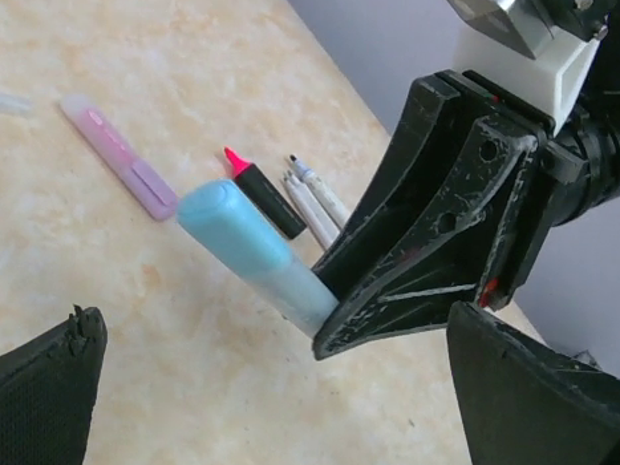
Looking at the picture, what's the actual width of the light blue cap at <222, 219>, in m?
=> about 0.021 m
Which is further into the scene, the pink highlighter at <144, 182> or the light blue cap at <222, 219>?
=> the pink highlighter
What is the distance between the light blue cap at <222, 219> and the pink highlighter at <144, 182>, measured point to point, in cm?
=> about 25.0 cm
